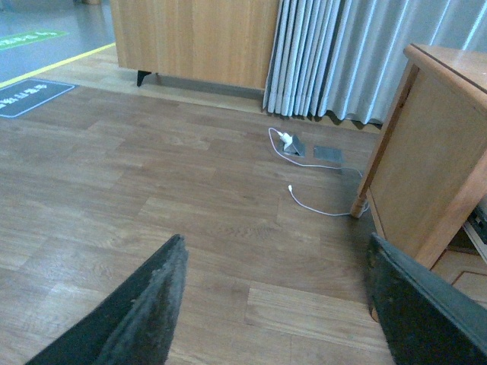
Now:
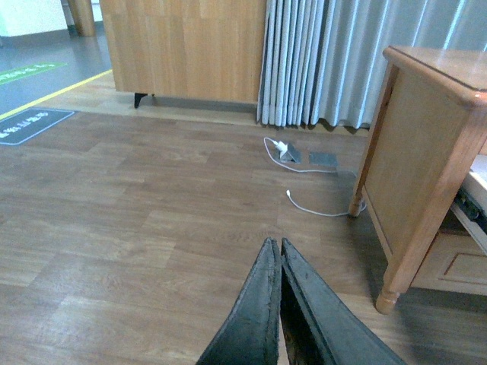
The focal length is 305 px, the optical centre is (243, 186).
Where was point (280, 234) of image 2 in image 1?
[279, 231]
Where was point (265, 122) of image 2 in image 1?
[271, 111]
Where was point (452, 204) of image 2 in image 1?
[465, 222]
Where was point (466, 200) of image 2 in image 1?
[481, 221]
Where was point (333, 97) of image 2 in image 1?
[343, 90]
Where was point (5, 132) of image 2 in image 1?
[2, 103]
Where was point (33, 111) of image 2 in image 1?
[32, 82]
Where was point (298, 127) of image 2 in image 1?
[305, 118]
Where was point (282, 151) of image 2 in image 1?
[287, 143]
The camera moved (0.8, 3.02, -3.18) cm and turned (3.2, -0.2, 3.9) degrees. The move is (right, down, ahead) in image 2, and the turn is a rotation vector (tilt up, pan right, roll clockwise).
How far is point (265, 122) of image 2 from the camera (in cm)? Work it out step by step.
Match in image 1: (271, 111)
Lens distortion: small
With the camera's turn undone = (271, 111) rotated by (-3.2, 0.2, -3.9) degrees = (267, 127)
Disparity in y = 127 − 122 = 5 px, too small to triangulate
Depth by eye ≈ 168.6 cm
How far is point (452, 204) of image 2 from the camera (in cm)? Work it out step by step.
Match in image 1: (465, 222)
Lens distortion: small
With the camera's turn undone = (465, 222) rotated by (-3.2, 0.2, -3.9) degrees = (471, 224)
Disparity in y = 224 − 204 = 20 px
Pixels from centre = 224 − 186 = 38 px
Depth = (focal length × move down − pixels from centre × move ahead) / disparity = (305 × 3.02 − 38 × (-3.18)) / 20 = (921.1 − (-120.84)) / 20 = 1041.94 / 20 = 52.1 cm
